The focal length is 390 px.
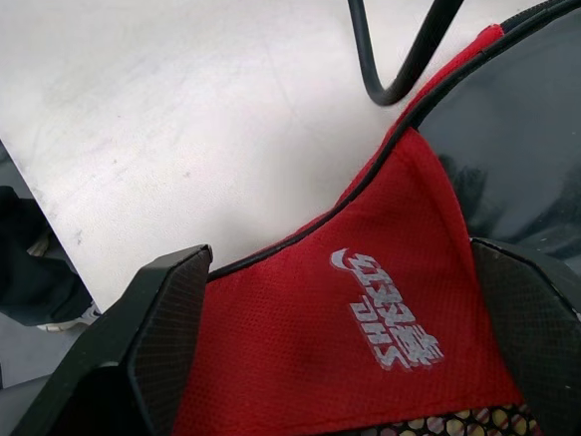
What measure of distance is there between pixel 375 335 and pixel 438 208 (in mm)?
40

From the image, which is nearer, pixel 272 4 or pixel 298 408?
pixel 298 408

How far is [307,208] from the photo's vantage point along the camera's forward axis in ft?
0.443

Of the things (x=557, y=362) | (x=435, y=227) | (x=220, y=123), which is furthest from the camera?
(x=220, y=123)

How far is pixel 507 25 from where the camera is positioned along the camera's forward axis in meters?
0.124

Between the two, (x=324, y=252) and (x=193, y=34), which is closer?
(x=324, y=252)

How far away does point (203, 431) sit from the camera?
0.287 feet

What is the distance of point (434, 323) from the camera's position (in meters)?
0.098

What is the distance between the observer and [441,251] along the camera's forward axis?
106 mm

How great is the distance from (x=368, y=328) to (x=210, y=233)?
6.5 centimetres

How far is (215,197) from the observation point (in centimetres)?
14.3

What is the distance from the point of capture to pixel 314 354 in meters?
0.096

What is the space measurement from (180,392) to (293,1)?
162mm

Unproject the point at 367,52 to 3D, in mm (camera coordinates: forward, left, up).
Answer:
(153, -30, 64)

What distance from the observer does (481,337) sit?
94mm

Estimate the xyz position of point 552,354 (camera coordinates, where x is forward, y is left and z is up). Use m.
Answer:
(0.068, -0.047, -0.024)

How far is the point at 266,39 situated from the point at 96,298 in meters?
0.123

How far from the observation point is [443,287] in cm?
10.2

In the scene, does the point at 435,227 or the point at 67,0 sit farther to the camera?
the point at 67,0

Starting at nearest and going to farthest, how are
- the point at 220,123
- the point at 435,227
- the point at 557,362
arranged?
the point at 557,362
the point at 435,227
the point at 220,123

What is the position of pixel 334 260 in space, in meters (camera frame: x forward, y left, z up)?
(0.113, -0.013, -0.012)

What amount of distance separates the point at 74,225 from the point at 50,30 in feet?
0.349

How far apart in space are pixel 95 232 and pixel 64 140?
0.048 metres
